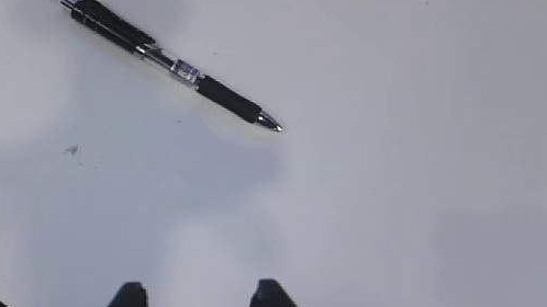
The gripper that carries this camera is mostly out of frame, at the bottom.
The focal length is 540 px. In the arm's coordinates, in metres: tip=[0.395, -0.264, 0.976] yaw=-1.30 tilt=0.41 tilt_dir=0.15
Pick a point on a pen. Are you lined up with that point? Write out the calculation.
Pen: pixel (88, 12)
Going straight down, the gripper lands at: (173, 221)
Gap right in the image: about -0.046 m
Gap up in the image: about 0.121 m
Image right, in the arm's axes = (cos(yaw), sin(yaw)) = (cos(-1.30), sin(-1.30)) = (0.267, -0.964)
Image up, in the arm's axes = (-sin(yaw), cos(yaw)) = (0.964, 0.267)
Move = gap right * image right + gap up * image up = -0.046 * (0.267, -0.964) + 0.121 * (0.964, 0.267) = (0.104, 0.077) m
Goal = tip + move = (0.395, -0.264) + (0.104, 0.077) = (0.499, -0.187) m
Length of the move = sqrt(0.104^2 + 0.077^2) = 0.129 m
Lined up (within 0.02 m)? 0.129 >= 0.02, so no
